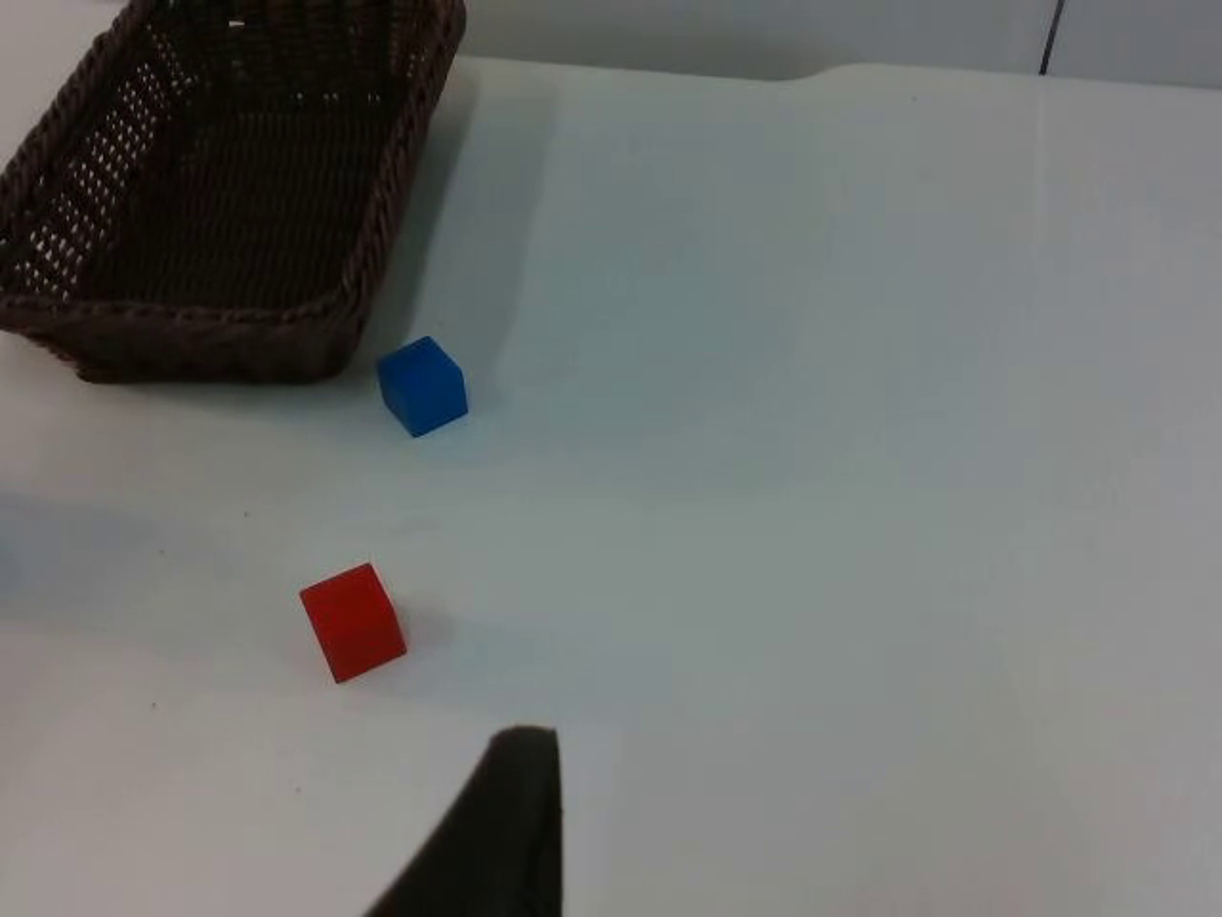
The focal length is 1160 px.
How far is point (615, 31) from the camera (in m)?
0.752
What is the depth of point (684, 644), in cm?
45.8
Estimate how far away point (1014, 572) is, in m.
0.475
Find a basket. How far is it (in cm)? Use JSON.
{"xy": [205, 191], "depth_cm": 65.4}
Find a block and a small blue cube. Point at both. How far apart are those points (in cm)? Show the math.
Block: pixel (350, 610), depth ≈ 44.0 cm
Small blue cube: pixel (422, 383), depth ≈ 51.7 cm
Difference in the image plane ≈ 9.4 cm
Depth difference = 51.7 - 44.0 = 7.7 cm
Distance = √(difference in the image plane² + depth difference²) = √(9.4² + 7.7²) = 12.2 cm
